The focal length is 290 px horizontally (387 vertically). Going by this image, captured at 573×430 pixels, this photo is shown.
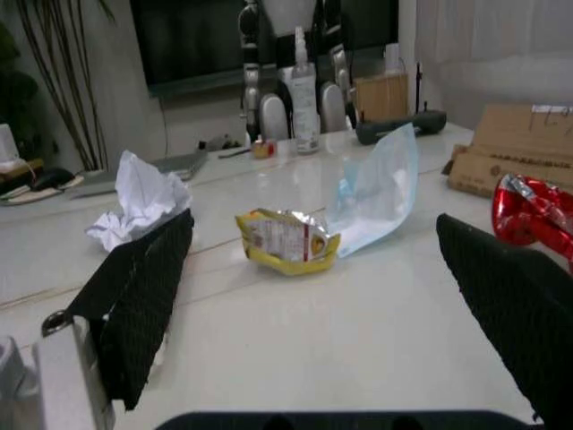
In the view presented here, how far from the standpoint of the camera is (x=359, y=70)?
2284mm

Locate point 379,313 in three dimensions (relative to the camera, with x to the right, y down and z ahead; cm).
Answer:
(8.0, 6.0, 24.3)

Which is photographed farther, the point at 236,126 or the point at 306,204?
the point at 236,126

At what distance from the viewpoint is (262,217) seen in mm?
297

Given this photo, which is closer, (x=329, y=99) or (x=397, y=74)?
(x=329, y=99)

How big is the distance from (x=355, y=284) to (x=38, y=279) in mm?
407

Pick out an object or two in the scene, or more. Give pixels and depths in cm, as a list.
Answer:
- pale-blue mask-like sheet (376, 192): 35.1 cm

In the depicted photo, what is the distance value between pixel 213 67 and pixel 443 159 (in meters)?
2.074

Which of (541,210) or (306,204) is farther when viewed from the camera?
(306,204)

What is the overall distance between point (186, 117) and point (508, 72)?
221.0 centimetres

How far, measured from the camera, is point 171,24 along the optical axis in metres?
2.170

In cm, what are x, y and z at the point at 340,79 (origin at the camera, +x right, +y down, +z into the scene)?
(21.1, -38.7, 106.5)

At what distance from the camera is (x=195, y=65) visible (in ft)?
7.382

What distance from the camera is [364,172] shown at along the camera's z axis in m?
0.355

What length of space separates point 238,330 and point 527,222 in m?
0.270

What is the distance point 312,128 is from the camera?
0.690 metres

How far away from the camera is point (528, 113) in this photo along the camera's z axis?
384 millimetres

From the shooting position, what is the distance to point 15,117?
2231 millimetres
